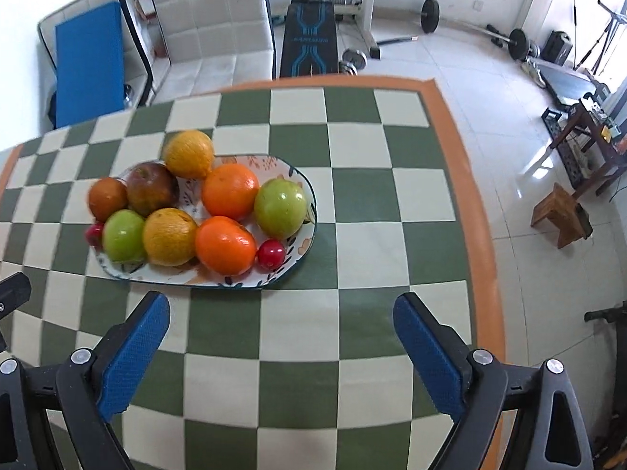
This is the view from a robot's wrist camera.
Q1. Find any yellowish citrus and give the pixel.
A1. column 188, row 154

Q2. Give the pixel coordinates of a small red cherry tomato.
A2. column 271, row 254

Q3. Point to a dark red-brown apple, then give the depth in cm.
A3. column 152, row 187, 30.2 cm

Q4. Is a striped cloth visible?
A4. no

